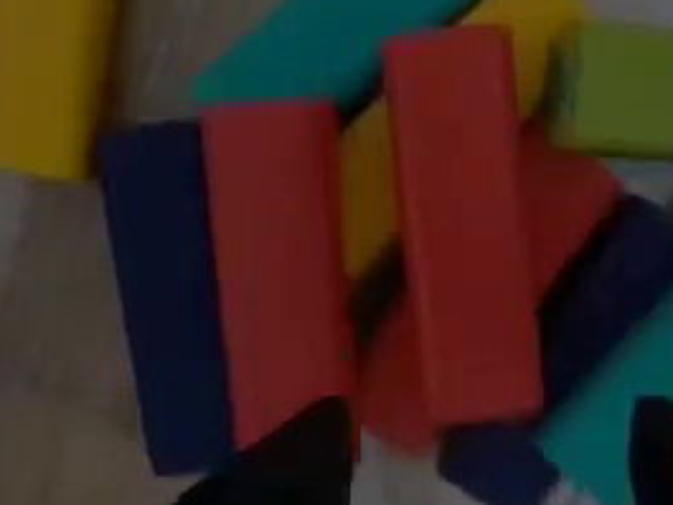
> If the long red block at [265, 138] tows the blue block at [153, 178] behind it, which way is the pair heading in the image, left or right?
right
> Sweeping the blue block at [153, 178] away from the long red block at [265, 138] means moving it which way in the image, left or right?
left
